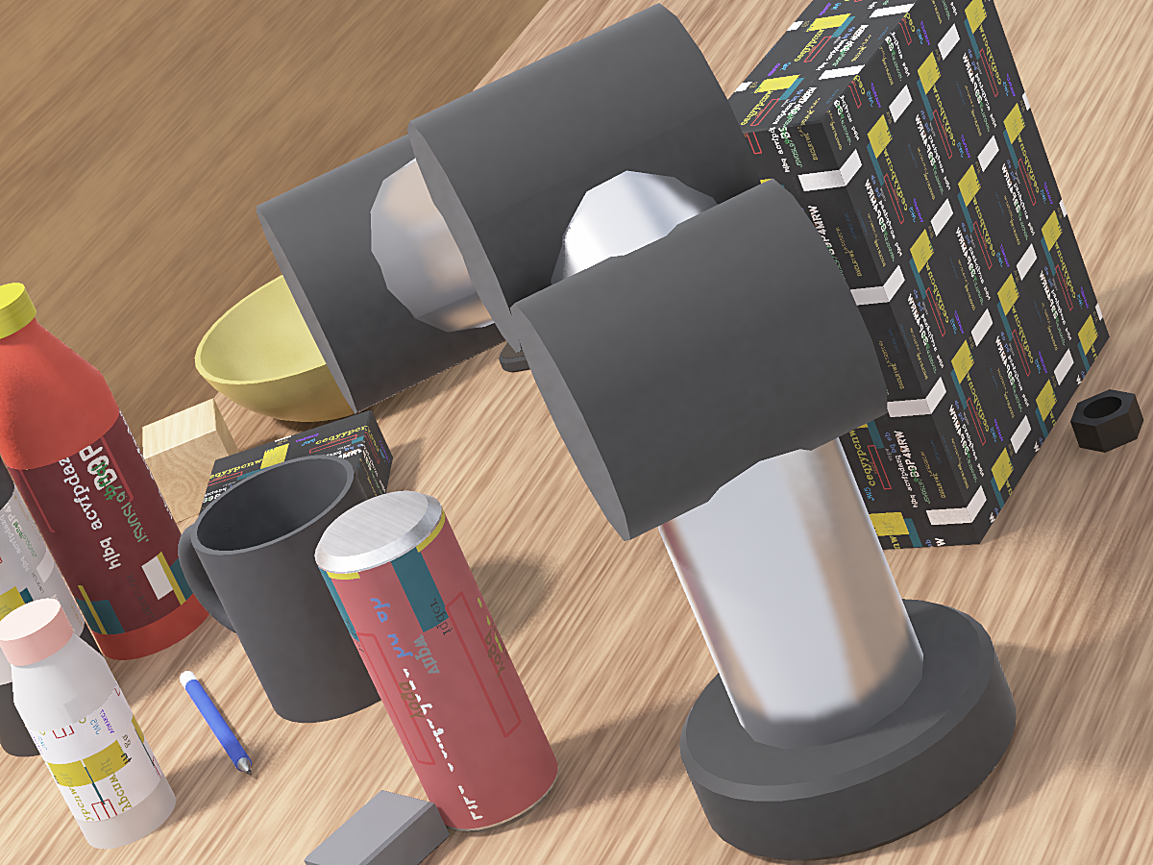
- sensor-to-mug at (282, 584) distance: 1.47 m
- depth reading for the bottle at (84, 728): 1.45 m
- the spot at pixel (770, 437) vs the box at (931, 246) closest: The spot at pixel (770, 437)
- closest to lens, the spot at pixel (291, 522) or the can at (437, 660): The can at (437, 660)
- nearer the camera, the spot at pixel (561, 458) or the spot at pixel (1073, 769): The spot at pixel (1073, 769)
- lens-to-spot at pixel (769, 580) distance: 1.24 m
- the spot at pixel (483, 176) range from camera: 1.24 m
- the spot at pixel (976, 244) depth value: 1.44 m
